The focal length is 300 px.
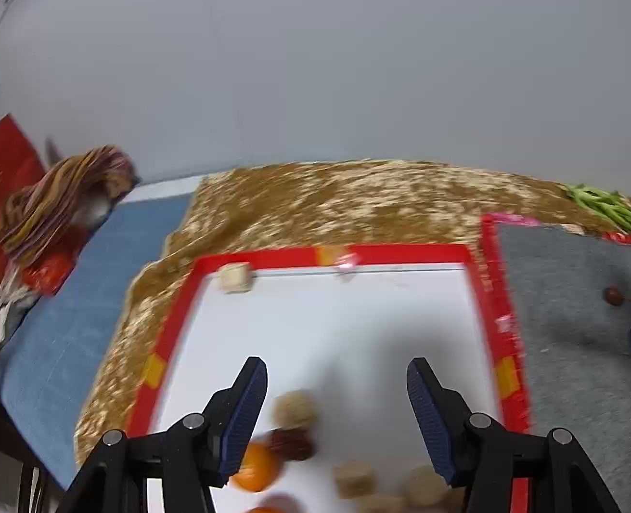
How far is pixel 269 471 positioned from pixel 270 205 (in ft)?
0.949

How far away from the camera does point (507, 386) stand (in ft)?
0.510

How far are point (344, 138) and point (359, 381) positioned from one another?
328 millimetres

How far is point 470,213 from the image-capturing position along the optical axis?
11.68 inches

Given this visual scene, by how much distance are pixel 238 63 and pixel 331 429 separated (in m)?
0.445

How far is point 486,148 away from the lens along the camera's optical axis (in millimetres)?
343

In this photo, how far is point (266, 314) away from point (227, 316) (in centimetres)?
3.8

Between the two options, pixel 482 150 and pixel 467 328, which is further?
pixel 482 150

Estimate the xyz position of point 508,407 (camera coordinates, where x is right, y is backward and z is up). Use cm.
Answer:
(12.3, -14.5, -9.4)

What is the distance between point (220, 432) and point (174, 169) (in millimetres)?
551

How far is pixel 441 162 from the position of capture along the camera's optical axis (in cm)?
37.9

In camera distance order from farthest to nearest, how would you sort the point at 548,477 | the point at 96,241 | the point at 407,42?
1. the point at 96,241
2. the point at 407,42
3. the point at 548,477

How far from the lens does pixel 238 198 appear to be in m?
0.389

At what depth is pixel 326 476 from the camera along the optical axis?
0.481 ft

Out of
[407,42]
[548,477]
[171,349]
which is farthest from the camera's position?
[407,42]

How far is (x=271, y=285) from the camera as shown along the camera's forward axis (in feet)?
0.910

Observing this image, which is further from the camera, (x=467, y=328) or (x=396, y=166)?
(x=396, y=166)

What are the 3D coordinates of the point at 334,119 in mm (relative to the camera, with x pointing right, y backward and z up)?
(23, -385, 191)

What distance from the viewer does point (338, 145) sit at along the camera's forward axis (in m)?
0.409

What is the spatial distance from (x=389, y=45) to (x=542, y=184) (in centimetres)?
27.9

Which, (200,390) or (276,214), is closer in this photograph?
(200,390)

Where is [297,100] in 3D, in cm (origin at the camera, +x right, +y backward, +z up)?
(-2.9, -37.9, 21.8)

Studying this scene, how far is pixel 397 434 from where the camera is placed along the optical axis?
158mm
